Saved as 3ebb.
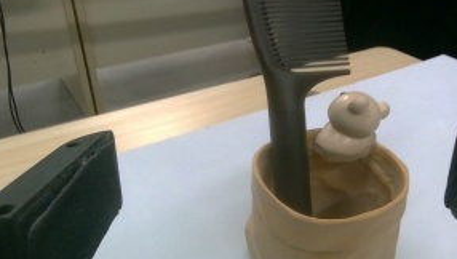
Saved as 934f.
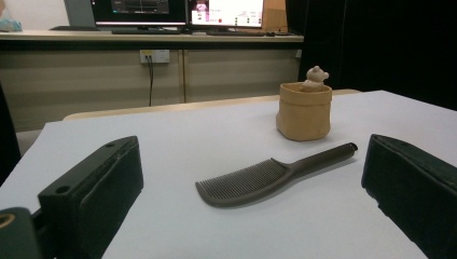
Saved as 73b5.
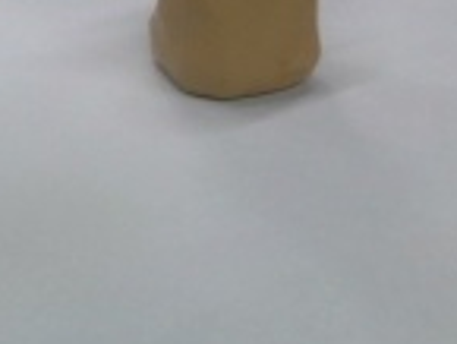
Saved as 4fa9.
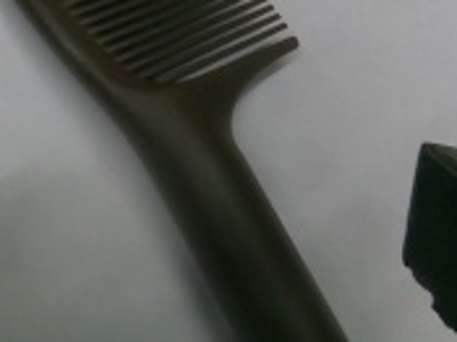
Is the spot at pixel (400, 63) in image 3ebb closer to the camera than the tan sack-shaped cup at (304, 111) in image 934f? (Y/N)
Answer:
N.
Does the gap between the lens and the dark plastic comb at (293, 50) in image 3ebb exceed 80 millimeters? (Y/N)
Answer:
Y.
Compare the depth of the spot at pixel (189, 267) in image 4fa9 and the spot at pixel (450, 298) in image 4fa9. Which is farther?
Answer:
The spot at pixel (189, 267) in image 4fa9.
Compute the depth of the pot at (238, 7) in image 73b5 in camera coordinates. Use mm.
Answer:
Roughly 305 millimeters.
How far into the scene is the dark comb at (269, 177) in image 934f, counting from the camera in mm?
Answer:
Roughly 258 millimeters.
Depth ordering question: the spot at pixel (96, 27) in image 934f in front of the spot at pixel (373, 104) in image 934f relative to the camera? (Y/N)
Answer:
N.
